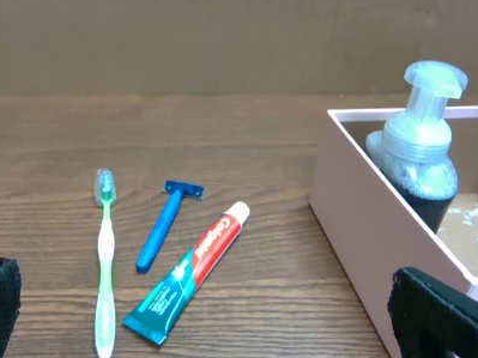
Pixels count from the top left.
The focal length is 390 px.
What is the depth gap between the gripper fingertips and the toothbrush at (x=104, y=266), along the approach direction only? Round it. about 16 centimeters
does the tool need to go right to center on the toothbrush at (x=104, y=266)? no
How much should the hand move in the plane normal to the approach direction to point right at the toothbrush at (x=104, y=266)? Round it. 8 centimeters to the left; 15 centimeters down
